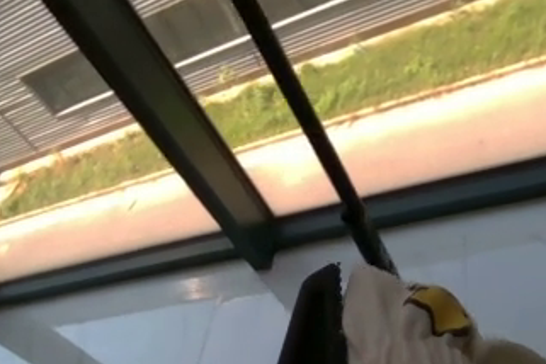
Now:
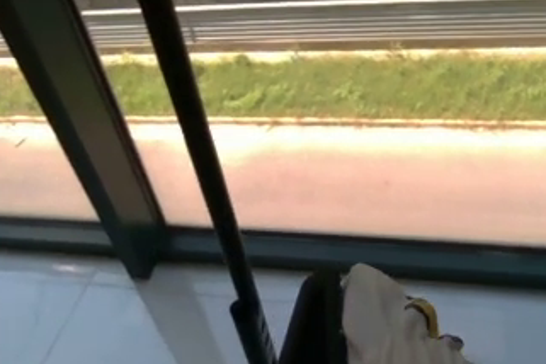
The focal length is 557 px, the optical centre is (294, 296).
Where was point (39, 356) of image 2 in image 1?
[199, 354]
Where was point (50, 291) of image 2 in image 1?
[194, 300]
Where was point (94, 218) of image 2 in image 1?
[213, 228]
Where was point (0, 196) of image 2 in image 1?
[137, 233]
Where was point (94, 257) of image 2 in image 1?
[220, 263]
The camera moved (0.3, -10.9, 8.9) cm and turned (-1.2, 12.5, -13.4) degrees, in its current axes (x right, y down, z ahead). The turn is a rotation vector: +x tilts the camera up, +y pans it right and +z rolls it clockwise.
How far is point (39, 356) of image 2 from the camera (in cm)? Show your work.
Match in image 1: (199, 354)
Lens distortion: small
With the camera's turn undone = (199, 354) rotated by (1.2, -12.5, 13.4) degrees = (58, 306)
Disparity in y = 306 - 356 = -50 px
Pixels from centre = 306 - 296 = 10 px
Depth = (focal length · move down - pixels from centre · move ahead) / disparity = (557 · (-10.9) - 10 · 8.9) / (-50) = (-6071.3 - 89) / (-50) = -6160.3 / (-50) = 123.2 cm
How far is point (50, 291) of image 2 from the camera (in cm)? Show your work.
Match in image 1: (194, 300)
Lens distortion: small
With the camera's turn undone = (194, 300) rotated by (1.2, -12.5, 13.4) degrees = (66, 249)
Disparity in y = 249 - 291 = -42 px
Pixels from centre = 249 - 296 = -47 px
Depth = (focal length · move down - pixels from centre · move ahead) / disparity = (557 · (-10.9) - (-47) · 8.9) / (-42) = (-6071.3 - (-418.3)) / (-42) = -5653 / (-42) = 134.6 cm
